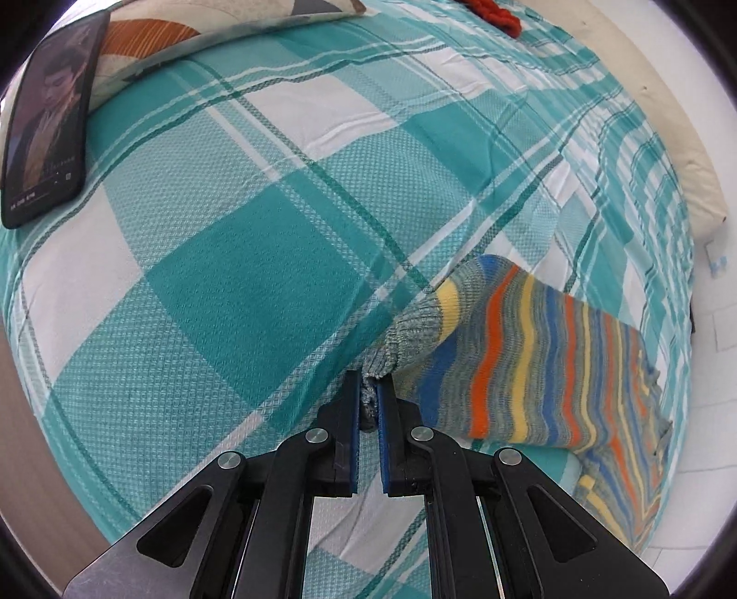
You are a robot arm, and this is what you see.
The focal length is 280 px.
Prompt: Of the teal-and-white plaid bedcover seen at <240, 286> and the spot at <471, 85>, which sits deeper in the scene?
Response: spot at <471, 85>

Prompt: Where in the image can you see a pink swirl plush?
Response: Pink swirl plush not found.

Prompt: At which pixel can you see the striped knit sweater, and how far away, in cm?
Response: <544, 368>, 14 cm

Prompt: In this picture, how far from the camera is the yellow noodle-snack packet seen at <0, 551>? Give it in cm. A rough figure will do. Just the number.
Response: Not in view.

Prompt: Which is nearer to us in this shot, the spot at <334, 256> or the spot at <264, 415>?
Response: spot at <264, 415>

